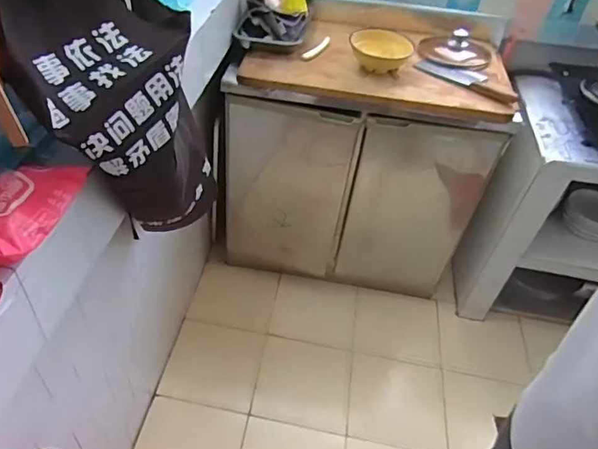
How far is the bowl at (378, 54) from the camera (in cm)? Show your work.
Edge pixels: (351, 48), (414, 48)
Actual span ≈ 17.7 cm
Apparent span = 414 - 351 = 63 px
Focal length ≈ 480 px
Depth = focal length × actual span / apparent span = 480 × 17.7 / 63 = 134.9 cm
